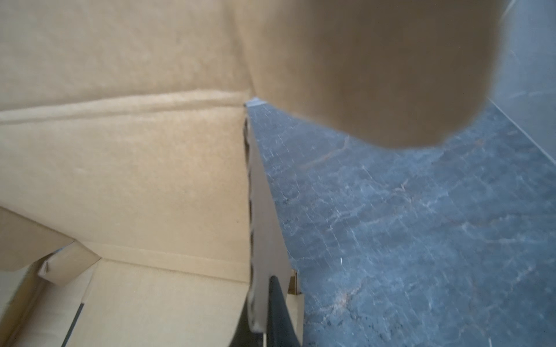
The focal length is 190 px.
The sideways and vertical offset from the gripper's axis to the box at column 134, row 184 is 6.2 cm to the left and 4.1 cm up.
Ignoring sideways offset, the box at column 134, row 184 is ahead of the fingertips along the gripper's axis by 2.1 cm.
